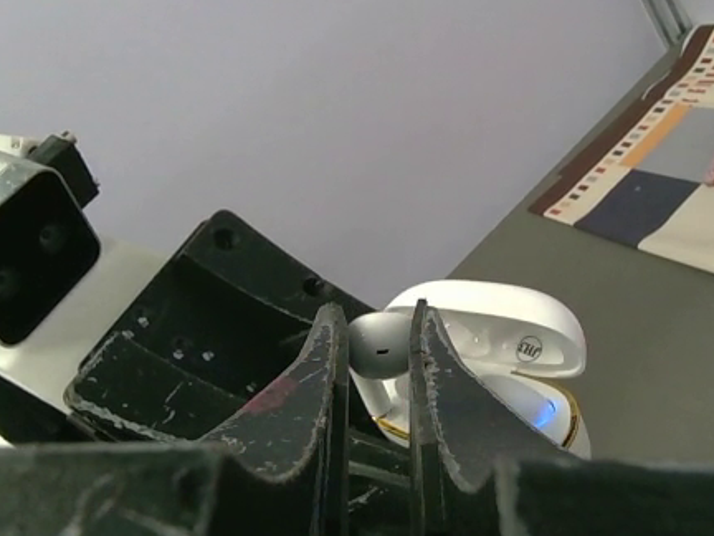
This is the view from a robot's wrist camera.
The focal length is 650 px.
Tell me if the point at (195, 358) is beyond 10 centimetres from the camera.
Yes.
Straight-line distance, the point at (304, 273) to the point at (680, 162)? Report lengths in cm. Answer in a sentence.
The real-world distance between the point at (304, 273) and the point at (680, 162) is approximately 52.8 centimetres.
Nearer to camera: the point at (680, 162), or the point at (151, 421)? Answer in a sentence.
From the camera's viewpoint, the closer of the point at (680, 162) and the point at (151, 421) is the point at (151, 421).
